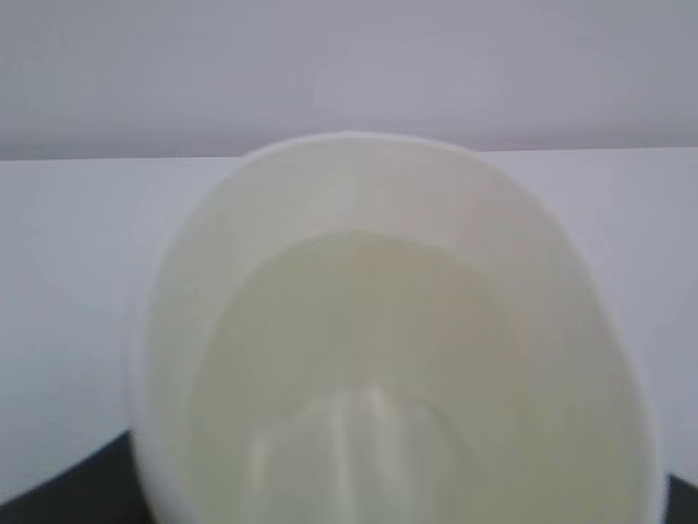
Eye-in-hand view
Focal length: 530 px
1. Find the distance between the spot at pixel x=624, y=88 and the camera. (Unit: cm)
31.2 centimetres.
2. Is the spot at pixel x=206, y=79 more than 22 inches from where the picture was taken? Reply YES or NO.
NO.
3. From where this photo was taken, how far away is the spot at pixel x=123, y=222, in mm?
223 millimetres.
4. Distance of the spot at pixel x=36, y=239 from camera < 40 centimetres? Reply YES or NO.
YES.
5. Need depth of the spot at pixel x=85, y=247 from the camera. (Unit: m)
0.208 metres.
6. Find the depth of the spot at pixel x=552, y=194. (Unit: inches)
10.0 inches.
